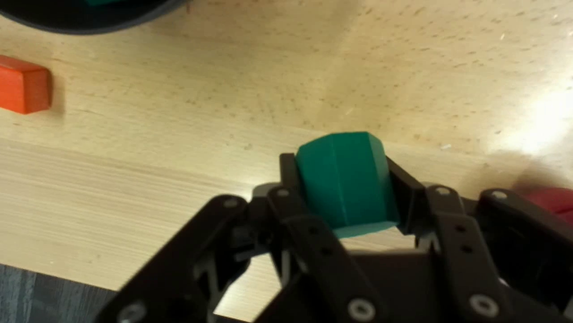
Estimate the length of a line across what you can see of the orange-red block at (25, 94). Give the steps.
Real size ~ 3.3 cm
Edges: (25, 61), (25, 113)
Size in pixels = 113 - 61 = 52 px
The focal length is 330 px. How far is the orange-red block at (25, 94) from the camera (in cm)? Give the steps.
Depth = focal length * real size / size in pixels = 330 * 3.3 / 52 = 20.9 cm
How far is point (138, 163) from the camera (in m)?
0.23
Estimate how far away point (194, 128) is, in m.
0.21
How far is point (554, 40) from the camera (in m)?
0.16
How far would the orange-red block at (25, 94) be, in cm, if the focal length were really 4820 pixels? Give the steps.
Depth = focal length * real size / size in pixels = 4820 * 3.3 / 52 = 305.9 cm
